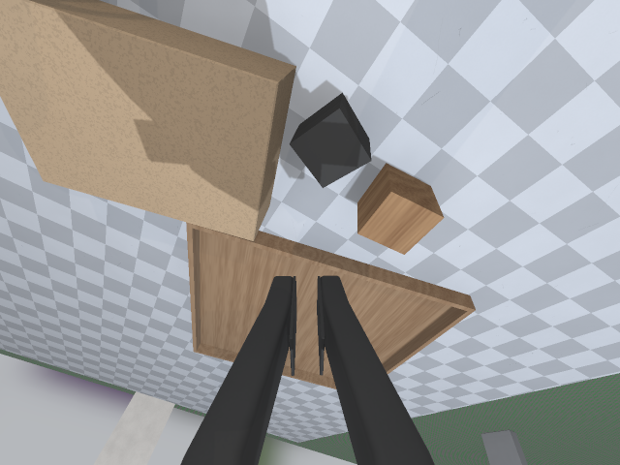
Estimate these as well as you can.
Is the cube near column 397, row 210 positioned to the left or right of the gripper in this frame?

Right!

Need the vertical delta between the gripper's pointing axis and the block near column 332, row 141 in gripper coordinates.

0.061 m up in the tool frame.

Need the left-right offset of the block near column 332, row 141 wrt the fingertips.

About 0.016 m to the right, I think.

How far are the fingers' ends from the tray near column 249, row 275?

Approximately 0.187 m.

